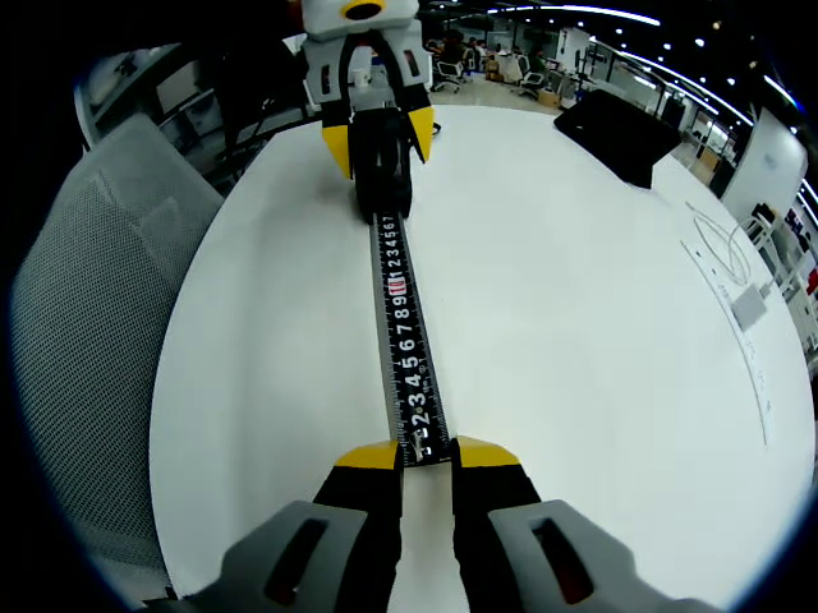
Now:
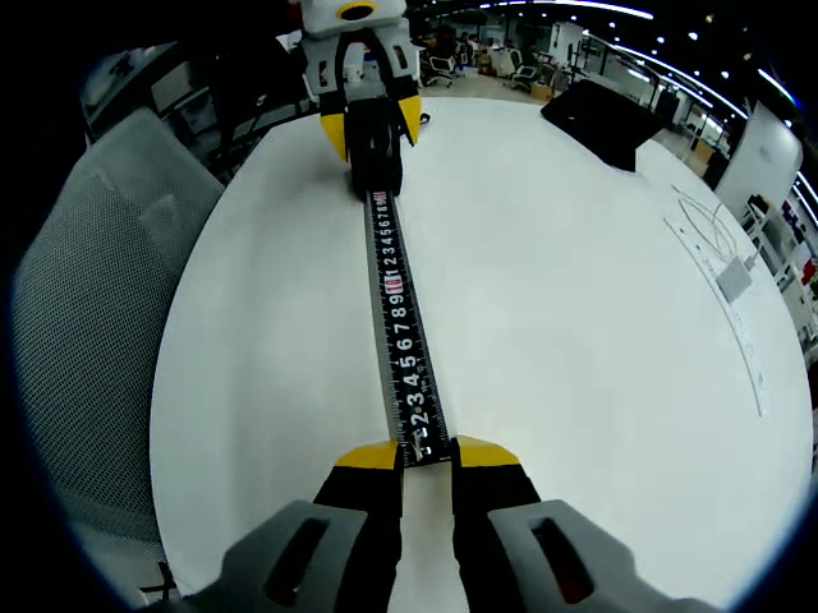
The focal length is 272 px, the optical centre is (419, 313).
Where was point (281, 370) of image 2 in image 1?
[282, 404]
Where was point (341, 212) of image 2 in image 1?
[346, 229]
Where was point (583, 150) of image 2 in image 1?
[597, 163]
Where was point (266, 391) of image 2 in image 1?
[266, 424]
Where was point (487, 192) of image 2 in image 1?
[502, 209]
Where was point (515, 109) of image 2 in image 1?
[528, 119]
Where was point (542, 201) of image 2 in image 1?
[559, 220]
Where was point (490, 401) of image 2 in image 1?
hidden
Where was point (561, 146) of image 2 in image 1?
[575, 159]
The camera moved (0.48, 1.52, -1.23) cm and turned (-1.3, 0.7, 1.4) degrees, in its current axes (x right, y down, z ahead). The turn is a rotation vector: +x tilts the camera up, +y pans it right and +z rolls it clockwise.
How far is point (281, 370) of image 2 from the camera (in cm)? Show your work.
Match in image 1: (282, 404)
Lens distortion: too large to triangulate
Depth ≈ 14.5 cm
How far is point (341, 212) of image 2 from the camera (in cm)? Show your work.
Match in image 1: (346, 229)
Lens distortion: too large to triangulate
Depth ≈ 21.9 cm
